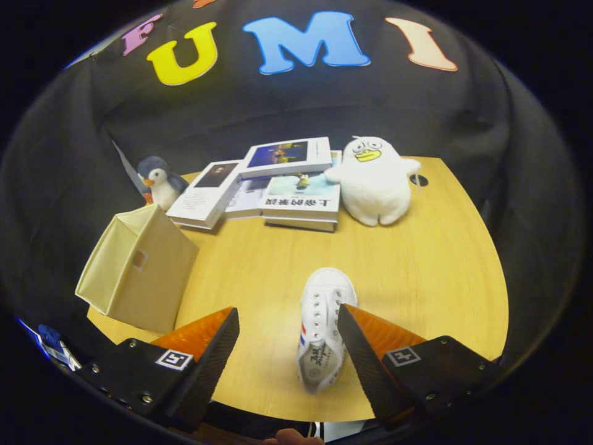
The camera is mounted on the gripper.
- Camera-to-wooden table located at column 430, row 266 range?
- I'd estimate 320 millimeters.
- Of the white duck plush located at column 375, row 178 and the small white shoe located at column 323, row 330, which is a longer way from the camera?
- The white duck plush is further away.
- So how far away from us is the penguin plush located at column 158, row 181 in this picture?
- Looks like 489 millimeters.
- How far is the spot at pixel column 348, row 135 from where the picture was taken?
- It's 642 millimeters away.
- Tell me the distance between the small white shoe located at column 323, row 330 and the penguin plush located at column 158, row 181.
- Just about 599 millimeters.
- Can you tell how far the spot at pixel column 383, row 255 is from the camera?
- The camera is 358 millimeters from the spot at pixel column 383, row 255.
